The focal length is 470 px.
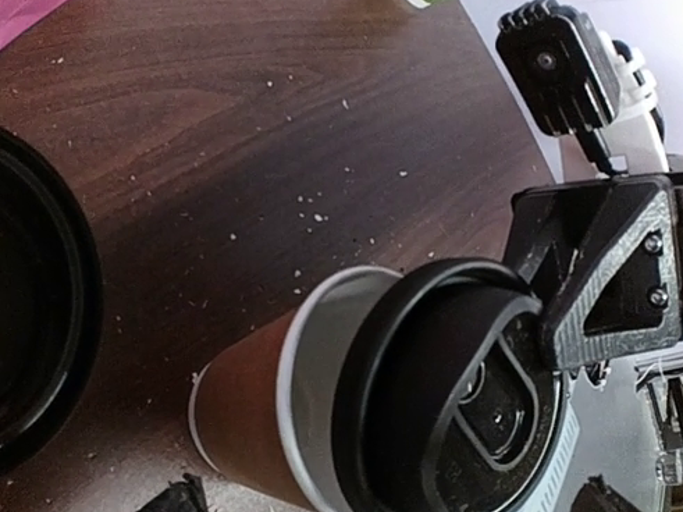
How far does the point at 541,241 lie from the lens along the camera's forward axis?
0.166 metres

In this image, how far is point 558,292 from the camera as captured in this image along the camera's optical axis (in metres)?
0.128

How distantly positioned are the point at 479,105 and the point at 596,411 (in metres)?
0.398

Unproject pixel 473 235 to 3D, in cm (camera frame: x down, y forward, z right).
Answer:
(-1.8, 39.6, 11.5)

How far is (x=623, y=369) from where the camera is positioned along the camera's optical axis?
2.053ft

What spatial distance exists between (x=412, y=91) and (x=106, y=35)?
0.890 ft

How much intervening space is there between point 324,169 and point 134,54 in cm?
13.4

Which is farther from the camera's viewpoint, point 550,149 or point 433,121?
point 550,149

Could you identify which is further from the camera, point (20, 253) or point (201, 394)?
point (201, 394)

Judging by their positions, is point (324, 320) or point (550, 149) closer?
point (324, 320)

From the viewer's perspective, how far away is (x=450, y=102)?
448mm

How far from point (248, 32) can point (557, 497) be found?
1.539 ft

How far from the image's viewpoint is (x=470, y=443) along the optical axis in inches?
4.19

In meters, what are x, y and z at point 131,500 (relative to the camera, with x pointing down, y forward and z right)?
(0.094, 0.155, -0.085)

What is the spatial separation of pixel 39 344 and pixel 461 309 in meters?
0.109

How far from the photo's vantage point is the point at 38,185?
0.105 m

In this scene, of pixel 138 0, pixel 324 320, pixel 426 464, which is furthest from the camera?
pixel 138 0

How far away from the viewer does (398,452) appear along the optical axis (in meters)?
0.098

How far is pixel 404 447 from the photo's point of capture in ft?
0.320

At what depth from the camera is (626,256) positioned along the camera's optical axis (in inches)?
5.27

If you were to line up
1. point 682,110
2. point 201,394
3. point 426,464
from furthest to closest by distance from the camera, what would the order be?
point 682,110 > point 201,394 > point 426,464

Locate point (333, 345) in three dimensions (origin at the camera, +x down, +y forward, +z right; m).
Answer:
(0.025, 0.131, -0.002)

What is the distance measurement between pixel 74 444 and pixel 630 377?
2.532ft
